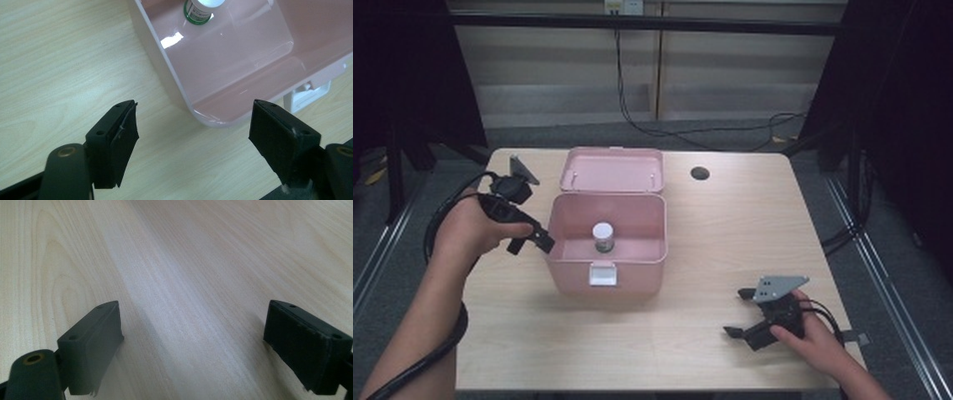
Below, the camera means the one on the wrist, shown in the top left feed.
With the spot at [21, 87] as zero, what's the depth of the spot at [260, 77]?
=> The distance from the camera to the spot at [260, 77] exceeds that to the spot at [21, 87] by 1.6 inches.
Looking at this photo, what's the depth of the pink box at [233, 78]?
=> The camera sees the pink box at [233, 78] at a depth of 10.3 inches.
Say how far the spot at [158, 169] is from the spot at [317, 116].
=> The distance separating the spot at [158, 169] and the spot at [317, 116] is roughly 10.3 inches.
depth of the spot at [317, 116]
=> The depth at the spot at [317, 116] is 11.4 inches.
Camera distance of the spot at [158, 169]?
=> The photo places the spot at [158, 169] at a depth of 9.8 inches.
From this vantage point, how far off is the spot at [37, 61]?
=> Along the camera's viewing axis, the spot at [37, 61] is 8.6 inches out.
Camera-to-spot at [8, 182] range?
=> Relative to the camera, the spot at [8, 182] sits at a depth of 8.6 inches.
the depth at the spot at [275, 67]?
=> From the lens, the spot at [275, 67] is about 10.5 inches away.
